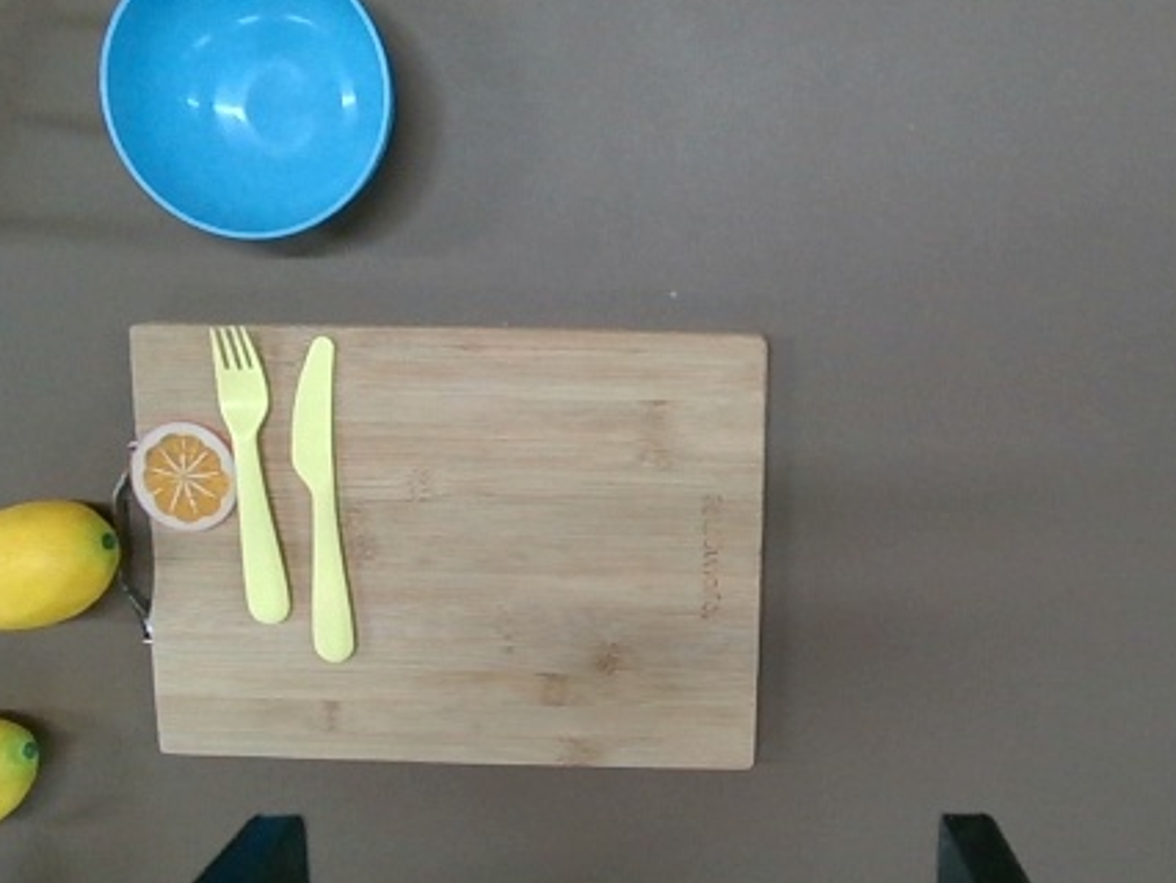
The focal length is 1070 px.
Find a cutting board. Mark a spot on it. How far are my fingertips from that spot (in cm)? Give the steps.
Where the fingertips would meet: pixel (626, 838), depth ≈ 16.4 cm
Cutting board: pixel (456, 547), depth ≈ 56.6 cm
Forward = object depth − fingertip depth = 56.6 − 16.4 = 40.2 cm
Right of the fingertips ≈ -11.5 cm
Down from the fingertips ≈ -0.2 cm
Distance = √(forward² + right² + down²) = √(40.2² + (-11.5)² + (-0.2)²) = 41.8 cm
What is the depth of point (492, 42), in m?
0.54
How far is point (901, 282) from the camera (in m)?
0.55
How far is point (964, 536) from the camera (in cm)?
57.5
